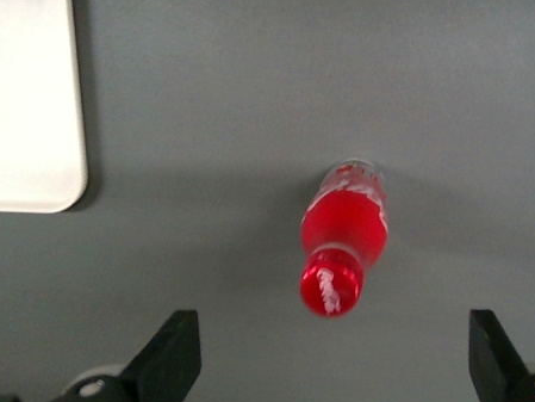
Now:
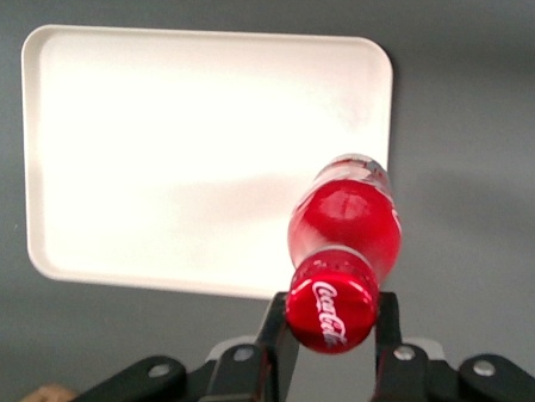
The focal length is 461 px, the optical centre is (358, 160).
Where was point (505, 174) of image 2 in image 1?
[218, 41]
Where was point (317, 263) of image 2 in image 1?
moved
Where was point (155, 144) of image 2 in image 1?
out of view
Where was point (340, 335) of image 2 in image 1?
moved
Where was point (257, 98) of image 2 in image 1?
out of view
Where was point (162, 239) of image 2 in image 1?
out of view
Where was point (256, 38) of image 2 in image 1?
out of view
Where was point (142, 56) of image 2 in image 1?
out of view
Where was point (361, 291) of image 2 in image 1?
moved
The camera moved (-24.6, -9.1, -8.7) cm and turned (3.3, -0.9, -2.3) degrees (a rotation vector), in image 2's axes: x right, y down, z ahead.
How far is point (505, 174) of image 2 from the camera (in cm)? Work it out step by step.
Match in image 1: (218, 41)
Lens distortion: small
Corrected for the turn = (218, 41) rotated by (-3.3, 0.9, 2.3) degrees = (232, 64)
Parallax in x = 232 − 505 = -273 px
Pixels from centre = 232 − 358 = -126 px
Depth = (focal length × move right − pixels from centre × move ahead) / parallax = (461 × (-24.6) − (-126) × (-8.7)) / (-273) = (-11340.6 − 1096.2) / (-273) = -12436.8 / (-273) = 45.6 cm
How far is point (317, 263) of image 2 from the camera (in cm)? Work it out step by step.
Match in image 1: it moved, so can't triangulate
Depth ≈ 13.3 cm
